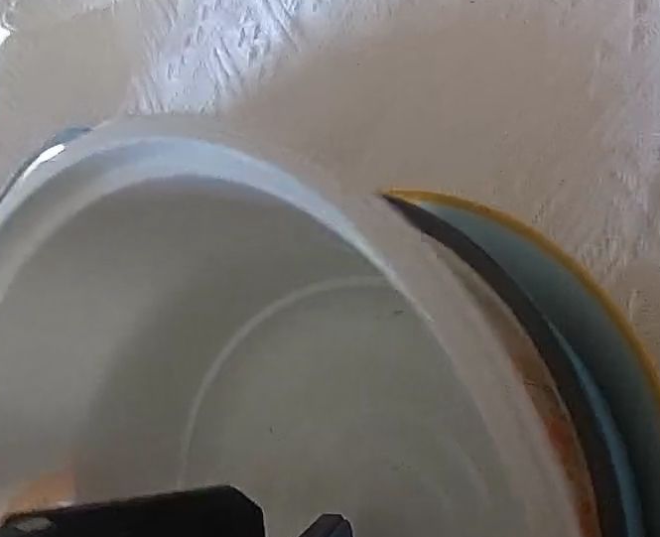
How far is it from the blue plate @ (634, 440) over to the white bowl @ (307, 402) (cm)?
About 7.2 cm

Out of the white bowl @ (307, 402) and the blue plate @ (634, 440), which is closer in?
The blue plate

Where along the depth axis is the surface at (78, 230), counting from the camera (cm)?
About 12.7 cm

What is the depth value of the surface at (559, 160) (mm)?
About 211 mm

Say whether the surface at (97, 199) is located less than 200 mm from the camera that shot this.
Yes

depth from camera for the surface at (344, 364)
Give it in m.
About 0.142 m

